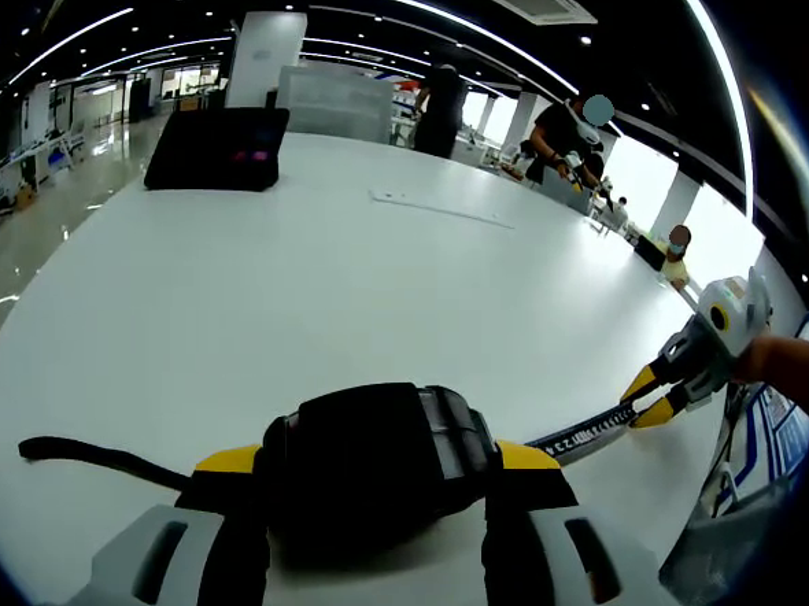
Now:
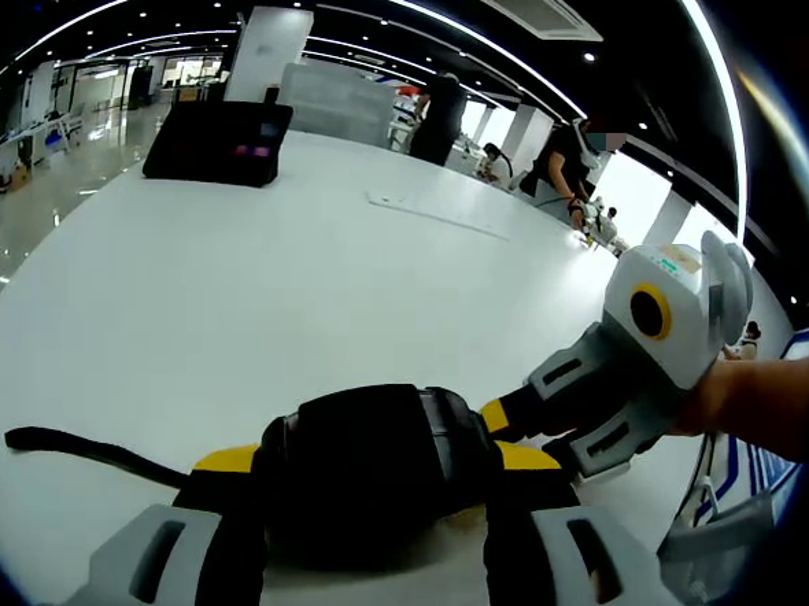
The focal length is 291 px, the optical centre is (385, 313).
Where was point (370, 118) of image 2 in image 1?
[372, 115]
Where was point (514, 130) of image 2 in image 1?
[518, 119]
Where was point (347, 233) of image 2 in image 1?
[350, 232]
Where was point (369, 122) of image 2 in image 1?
[370, 119]
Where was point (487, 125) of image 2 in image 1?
[490, 115]
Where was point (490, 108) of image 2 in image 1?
[492, 98]
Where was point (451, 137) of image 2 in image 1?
[454, 129]
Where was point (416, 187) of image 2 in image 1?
[420, 181]
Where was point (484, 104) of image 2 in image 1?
[486, 94]
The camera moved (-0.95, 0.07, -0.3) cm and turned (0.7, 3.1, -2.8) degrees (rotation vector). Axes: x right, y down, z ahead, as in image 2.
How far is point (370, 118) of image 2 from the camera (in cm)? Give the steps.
Same point in image 1: (372, 115)
Lens distortion: too large to triangulate
Depth ≈ 90.4 cm
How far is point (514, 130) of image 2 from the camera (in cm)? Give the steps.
Same point in image 1: (518, 119)
Lens distortion: too large to triangulate
Depth ≈ 480.1 cm
